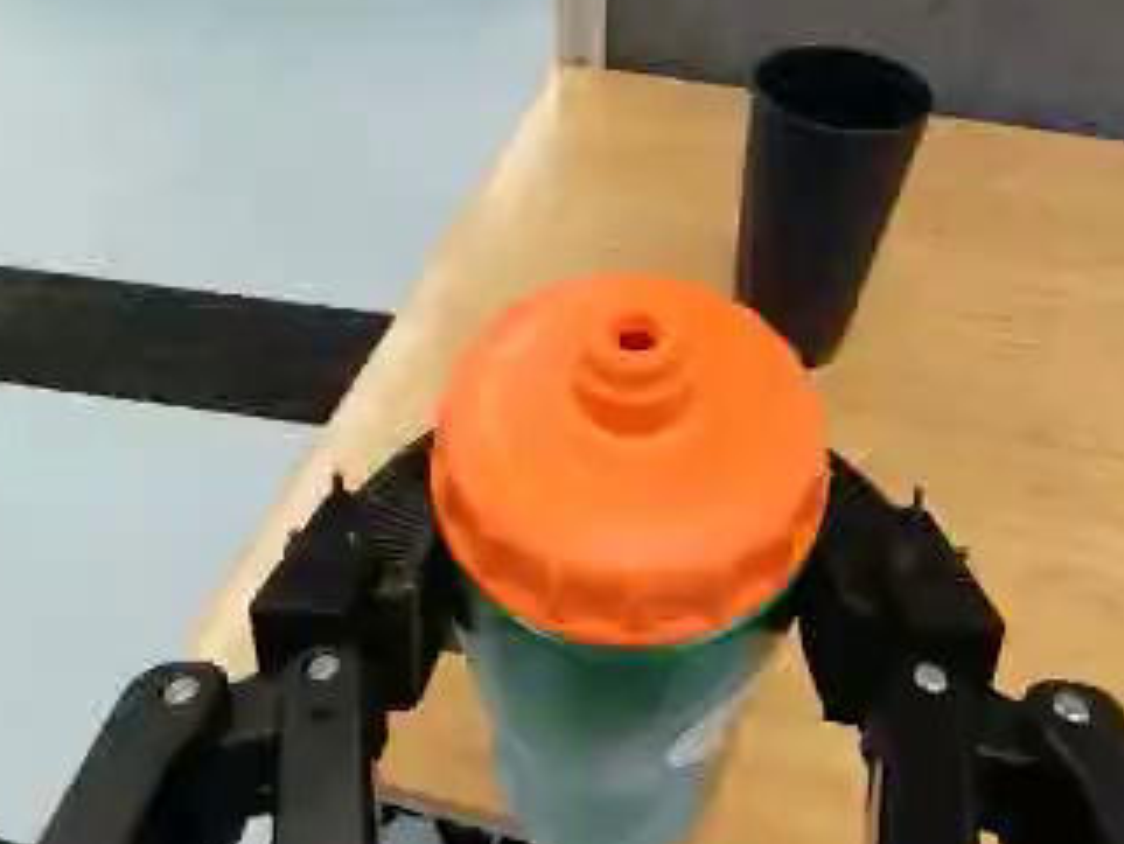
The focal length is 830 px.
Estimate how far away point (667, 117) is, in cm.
71.4
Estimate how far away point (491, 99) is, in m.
2.112
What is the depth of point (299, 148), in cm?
195.2
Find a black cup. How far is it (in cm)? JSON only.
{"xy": [807, 278], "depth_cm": 44.9}
